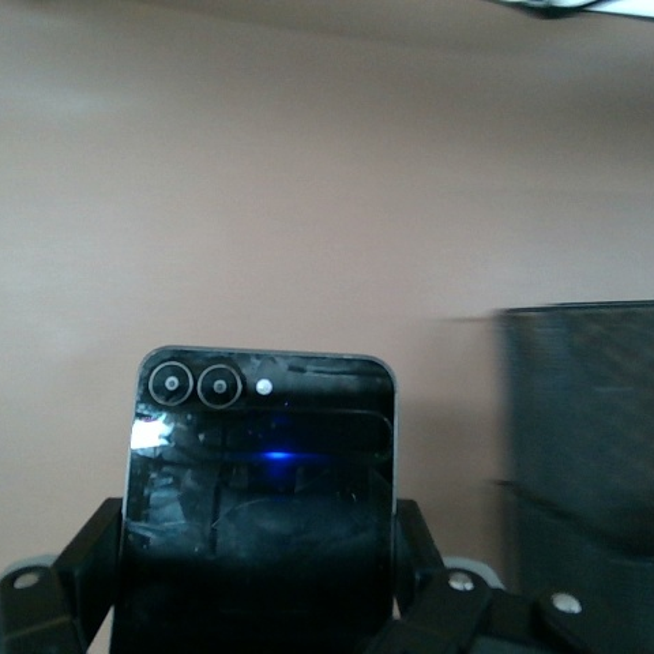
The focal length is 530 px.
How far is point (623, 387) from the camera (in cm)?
43.2
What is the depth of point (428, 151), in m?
0.415
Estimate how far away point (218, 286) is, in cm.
38.7
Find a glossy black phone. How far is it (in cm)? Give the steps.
Location: (260, 497)
Edge pixels: (124, 499), (393, 507)
Apparent size = sqrt((393 - 124)^2 + (507 - 499)^2) = 269 px
Physical size ≈ 7.6 cm
Distance = focal length * physical size / apparent size = 530 * 7.6 / 269 = 15.0 cm
